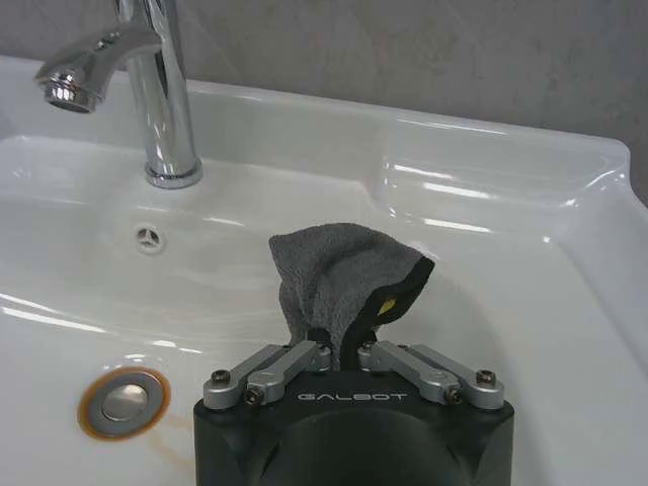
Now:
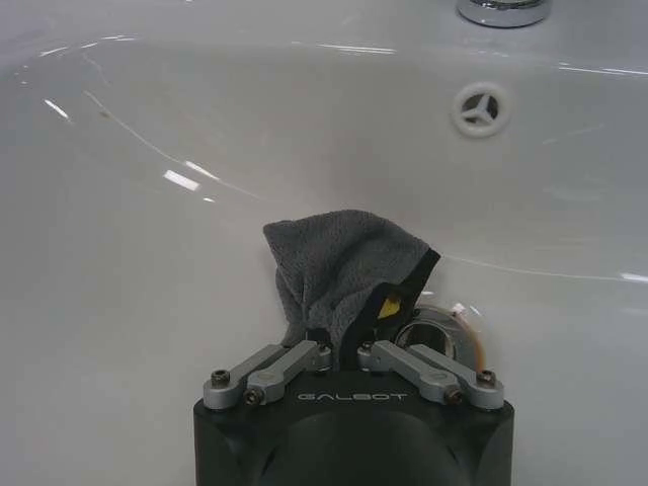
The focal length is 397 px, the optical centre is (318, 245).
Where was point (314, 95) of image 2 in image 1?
[41, 225]
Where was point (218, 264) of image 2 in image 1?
out of view
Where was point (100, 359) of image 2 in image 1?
out of view
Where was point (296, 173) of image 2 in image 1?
[37, 276]
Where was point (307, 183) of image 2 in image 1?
[47, 283]
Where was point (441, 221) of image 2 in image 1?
[140, 305]
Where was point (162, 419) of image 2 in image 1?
out of view
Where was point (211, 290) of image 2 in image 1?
out of view
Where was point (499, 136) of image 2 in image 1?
[157, 251]
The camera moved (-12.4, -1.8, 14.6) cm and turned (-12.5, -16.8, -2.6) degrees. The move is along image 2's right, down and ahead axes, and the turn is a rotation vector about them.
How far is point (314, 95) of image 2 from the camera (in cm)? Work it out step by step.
Match in image 1: (41, 225)
Lens distortion: small
With the camera's turn undone = (41, 225) rotated by (12.5, 16.8, 2.6) degrees = (185, 135)
Parallax in x = 185 - 314 = -129 px
Pixels from centre = 185 - 318 = -133 px
Depth = (focal length × move right - pixels from centre × move ahead) / parallax = (397 × (-12.4) - (-133) × 14.6) / (-129) = (-4922.8 - (-1941.8)) / (-129) = -2981 / (-129) = 23.1 cm
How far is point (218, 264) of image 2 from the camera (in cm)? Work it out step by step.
Match in image 1: out of view, so can't triangulate
Depth by eye ≈ 26.9 cm
